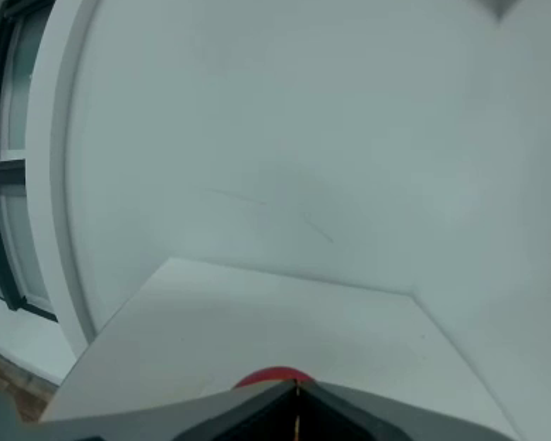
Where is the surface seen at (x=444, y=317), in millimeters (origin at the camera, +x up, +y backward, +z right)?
(-200, -357, 380)

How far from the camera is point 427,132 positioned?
0.38 m

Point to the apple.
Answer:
[269, 378]

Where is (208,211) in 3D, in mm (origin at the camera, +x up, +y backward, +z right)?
(21, -438, -136)

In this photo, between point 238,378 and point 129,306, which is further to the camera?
point 129,306

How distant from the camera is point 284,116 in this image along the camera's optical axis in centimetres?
39.5

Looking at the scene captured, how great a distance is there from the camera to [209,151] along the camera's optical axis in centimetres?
41.1

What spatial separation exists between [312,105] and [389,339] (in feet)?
1.47

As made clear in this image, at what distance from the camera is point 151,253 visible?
46.2cm

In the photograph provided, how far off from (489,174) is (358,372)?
49.3 centimetres

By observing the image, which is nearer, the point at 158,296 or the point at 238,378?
the point at 238,378

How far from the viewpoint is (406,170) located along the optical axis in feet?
1.33

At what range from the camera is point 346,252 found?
1.491 feet

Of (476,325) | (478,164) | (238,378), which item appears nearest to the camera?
(238,378)

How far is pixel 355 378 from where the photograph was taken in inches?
8.46

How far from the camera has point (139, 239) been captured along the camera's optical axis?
17.91 inches

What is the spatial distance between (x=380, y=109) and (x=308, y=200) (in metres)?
0.23

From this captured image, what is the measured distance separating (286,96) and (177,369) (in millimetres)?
454
